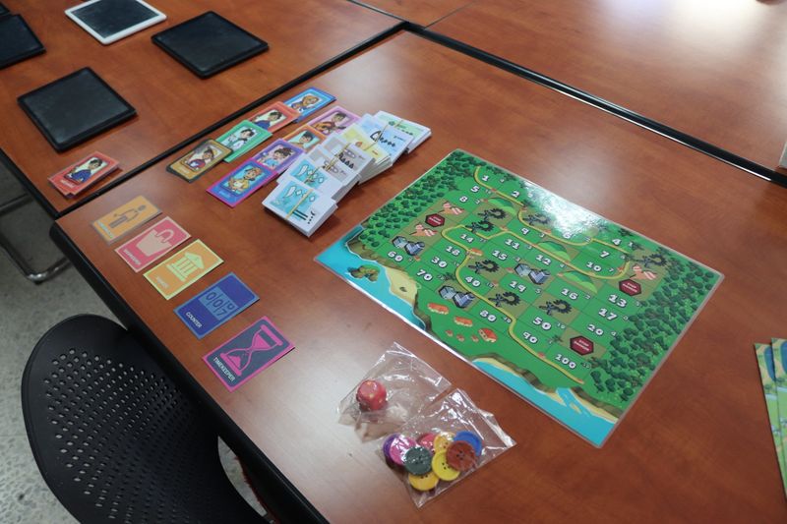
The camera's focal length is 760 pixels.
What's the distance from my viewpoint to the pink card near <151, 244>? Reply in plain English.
Along the camera's viewing axis, the pink card near <151, 244> is 38.2 inches out.
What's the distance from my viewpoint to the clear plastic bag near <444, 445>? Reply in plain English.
Along the camera's viewing axis, the clear plastic bag near <444, 445> is 30.5 inches out.
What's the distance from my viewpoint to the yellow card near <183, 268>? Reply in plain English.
Along the camera's viewing axis, the yellow card near <183, 268> is 37.0 inches out.
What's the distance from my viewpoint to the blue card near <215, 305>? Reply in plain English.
Along the camera's viewing axis, the blue card near <215, 305> is 35.3 inches out.
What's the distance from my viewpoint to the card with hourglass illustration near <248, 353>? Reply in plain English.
Along the camera's viewing axis, the card with hourglass illustration near <248, 353> is 33.5 inches out.
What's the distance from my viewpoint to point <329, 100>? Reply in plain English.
Along the camera's viewing axis, point <329, 100> is 45.5 inches out.
